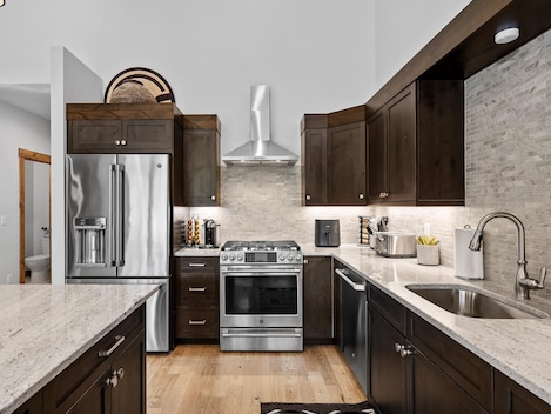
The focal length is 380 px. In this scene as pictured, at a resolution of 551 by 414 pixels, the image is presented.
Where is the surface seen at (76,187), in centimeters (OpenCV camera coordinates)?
(-188, -18, 349)

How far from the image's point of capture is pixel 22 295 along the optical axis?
5.76 ft

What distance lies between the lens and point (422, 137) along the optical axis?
2.64 m

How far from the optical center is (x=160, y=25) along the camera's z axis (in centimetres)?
441

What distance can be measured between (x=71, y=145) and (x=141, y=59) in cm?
146

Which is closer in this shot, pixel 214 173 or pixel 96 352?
pixel 96 352

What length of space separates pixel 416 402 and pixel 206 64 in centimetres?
398

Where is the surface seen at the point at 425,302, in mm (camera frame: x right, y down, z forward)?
(702, 449, 1792)

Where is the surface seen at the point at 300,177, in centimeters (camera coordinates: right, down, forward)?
(28, -35, 439)

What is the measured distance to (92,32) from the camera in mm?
4404

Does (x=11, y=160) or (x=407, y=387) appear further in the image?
(x=11, y=160)

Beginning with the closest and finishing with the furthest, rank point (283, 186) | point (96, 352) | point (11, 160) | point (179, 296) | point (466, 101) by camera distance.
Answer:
point (96, 352) < point (466, 101) < point (179, 296) < point (283, 186) < point (11, 160)

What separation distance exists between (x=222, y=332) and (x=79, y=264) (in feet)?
4.94

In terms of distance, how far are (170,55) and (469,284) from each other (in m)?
3.90

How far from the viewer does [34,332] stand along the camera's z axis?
1.22 m

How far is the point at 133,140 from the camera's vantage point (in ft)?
11.8

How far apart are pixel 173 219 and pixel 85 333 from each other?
2434mm

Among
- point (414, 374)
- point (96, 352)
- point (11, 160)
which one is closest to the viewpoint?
point (96, 352)

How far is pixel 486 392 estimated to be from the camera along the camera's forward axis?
3.88ft

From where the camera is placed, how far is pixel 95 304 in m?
1.62

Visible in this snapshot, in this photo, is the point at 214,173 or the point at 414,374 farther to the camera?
the point at 214,173

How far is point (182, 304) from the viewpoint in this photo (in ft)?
12.0

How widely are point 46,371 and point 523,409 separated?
4.08ft
